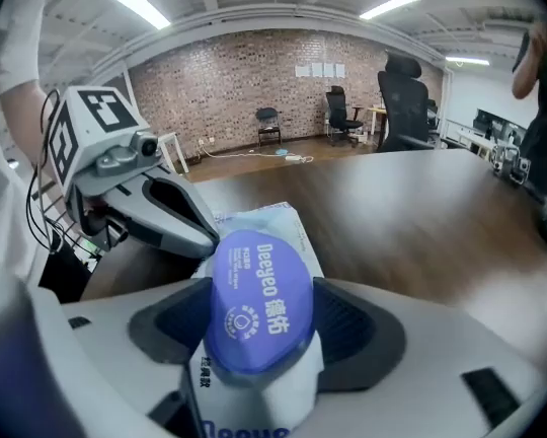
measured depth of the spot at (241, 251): 0.11 m
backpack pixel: not in view
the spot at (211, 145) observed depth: 2.82 m
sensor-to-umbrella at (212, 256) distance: no umbrella in view
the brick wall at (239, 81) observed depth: 2.14 m
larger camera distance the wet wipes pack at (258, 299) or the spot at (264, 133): the spot at (264, 133)
